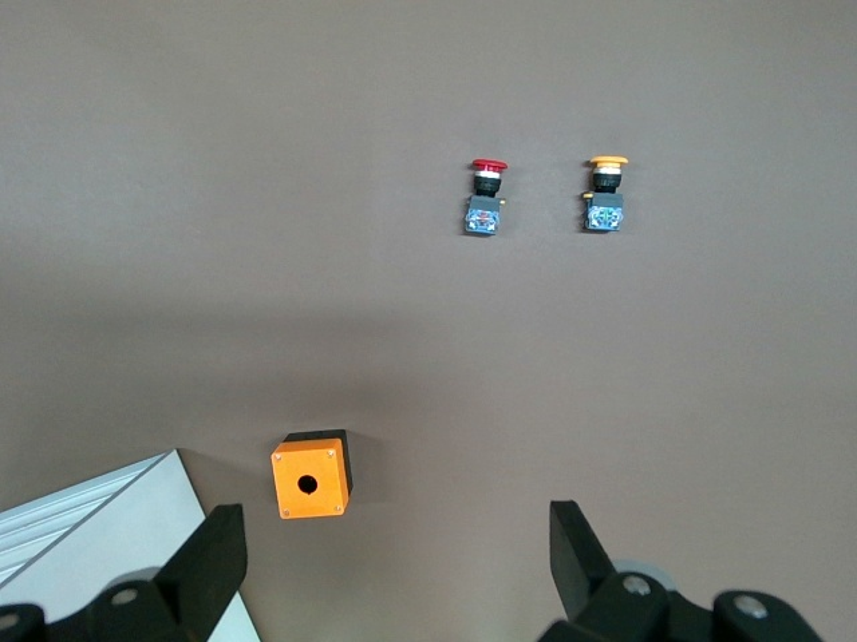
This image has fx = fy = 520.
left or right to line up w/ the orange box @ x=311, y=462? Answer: left
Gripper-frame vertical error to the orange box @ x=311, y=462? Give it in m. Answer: down by 0.14
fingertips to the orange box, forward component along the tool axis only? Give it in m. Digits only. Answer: 0.39
